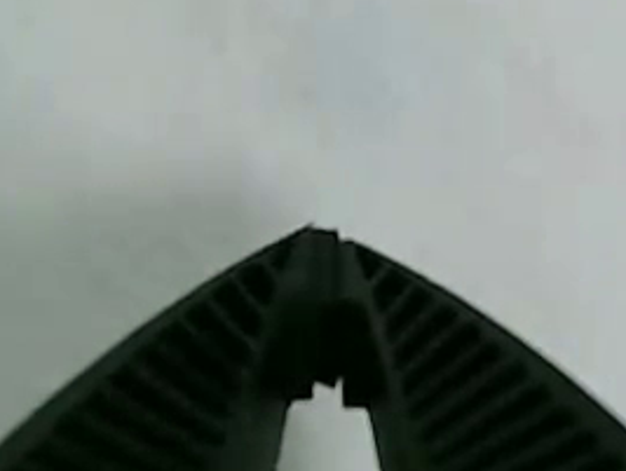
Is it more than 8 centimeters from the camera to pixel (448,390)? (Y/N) Y.
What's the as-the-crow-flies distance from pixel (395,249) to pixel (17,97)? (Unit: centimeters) Close to 5.5 centimeters.
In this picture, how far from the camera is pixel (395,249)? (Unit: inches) It's about 5.5 inches away.
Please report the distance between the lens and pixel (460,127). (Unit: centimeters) Close to 13.8 centimeters.
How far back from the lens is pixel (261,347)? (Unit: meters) Roughly 0.110 meters.
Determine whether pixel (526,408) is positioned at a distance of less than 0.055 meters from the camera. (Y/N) N.
